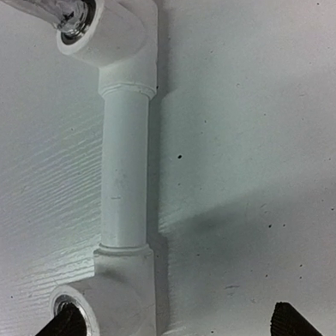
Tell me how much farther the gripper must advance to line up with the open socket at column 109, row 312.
About 2.0 centimetres along the axis.
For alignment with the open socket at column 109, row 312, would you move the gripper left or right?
Left for the open socket at column 109, row 312.
